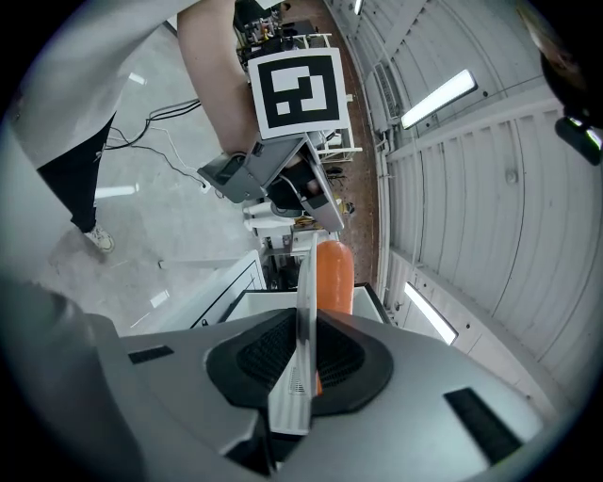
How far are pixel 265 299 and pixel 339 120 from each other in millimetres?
499

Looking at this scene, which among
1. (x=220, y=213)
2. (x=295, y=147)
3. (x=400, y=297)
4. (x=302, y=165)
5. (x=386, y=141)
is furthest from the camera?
(x=400, y=297)

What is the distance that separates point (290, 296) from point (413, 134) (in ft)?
8.857

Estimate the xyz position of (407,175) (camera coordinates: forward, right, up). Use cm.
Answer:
(215.0, 194.3, 118.9)

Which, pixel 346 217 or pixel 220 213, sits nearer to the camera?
pixel 220 213

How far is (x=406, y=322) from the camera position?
2.441 metres

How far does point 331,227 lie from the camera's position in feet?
0.580

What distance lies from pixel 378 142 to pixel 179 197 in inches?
130.04

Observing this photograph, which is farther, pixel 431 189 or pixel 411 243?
pixel 411 243

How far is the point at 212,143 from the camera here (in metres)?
1.404

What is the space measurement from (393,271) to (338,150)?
115.53 inches

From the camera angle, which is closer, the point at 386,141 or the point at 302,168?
the point at 302,168

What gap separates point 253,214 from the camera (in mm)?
2215

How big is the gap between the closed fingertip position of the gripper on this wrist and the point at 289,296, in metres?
0.359

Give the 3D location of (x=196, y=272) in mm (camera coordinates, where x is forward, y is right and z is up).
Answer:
(1133, -982, -304)

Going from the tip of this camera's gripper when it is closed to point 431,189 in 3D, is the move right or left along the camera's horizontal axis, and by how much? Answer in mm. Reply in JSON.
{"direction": "right", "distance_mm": 1941}

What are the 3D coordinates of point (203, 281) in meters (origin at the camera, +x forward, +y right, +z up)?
(1.201, -0.956, -0.411)

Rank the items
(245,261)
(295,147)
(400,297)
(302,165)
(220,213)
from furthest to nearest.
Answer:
(400,297) > (220,213) > (245,261) > (302,165) > (295,147)

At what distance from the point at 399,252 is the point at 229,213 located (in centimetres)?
314.4

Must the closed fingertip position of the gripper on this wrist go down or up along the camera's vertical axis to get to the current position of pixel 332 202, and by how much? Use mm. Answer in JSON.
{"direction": "up", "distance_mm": 93}

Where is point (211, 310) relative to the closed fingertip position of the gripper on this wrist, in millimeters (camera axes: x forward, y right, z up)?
(252, -263, -157)

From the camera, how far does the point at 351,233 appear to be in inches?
120.34

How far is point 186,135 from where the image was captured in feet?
3.202

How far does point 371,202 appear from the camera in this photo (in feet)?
9.344

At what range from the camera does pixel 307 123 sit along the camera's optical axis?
0.283 feet

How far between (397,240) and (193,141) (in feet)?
12.634

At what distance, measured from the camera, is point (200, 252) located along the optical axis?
1.219 metres
